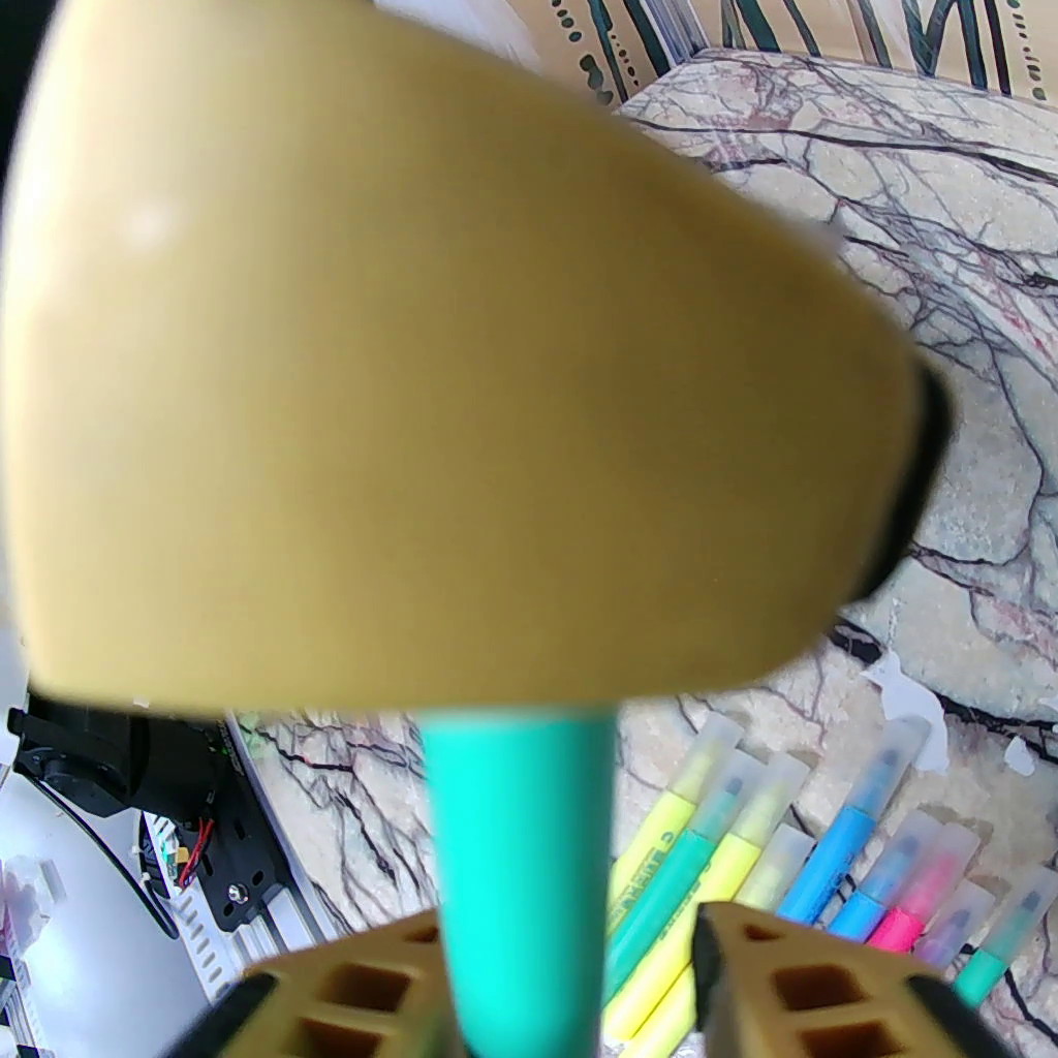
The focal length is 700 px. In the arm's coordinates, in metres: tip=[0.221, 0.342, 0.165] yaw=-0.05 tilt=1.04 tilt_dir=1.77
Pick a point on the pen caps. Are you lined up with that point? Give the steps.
Pen caps: at (909, 739)
Spot straight below the gripper: (779, 876)
Error right in the picture: about 0.052 m
Error up in the picture: about 0.046 m
Picture right, in the arm's axes = (cos(yaw), sin(yaw)) = (cos(-0.05), sin(-0.05)) = (0.999, -0.050)
Picture up, in the arm's axes = (-sin(yaw), cos(yaw)) = (0.050, 0.999)
Move = error right * picture right + error up * picture up = 0.052 * (0.999, -0.050) + 0.046 * (0.050, 0.999) = (0.054, 0.043) m
Target = tip + move = (0.221, 0.342) + (0.054, 0.043) = (0.275, 0.385) m
Length of the move = sqrt(0.054^2 + 0.043^2) = 0.069 m
Lined up (within 0.02 m)? 0.069 >= 0.02, so no
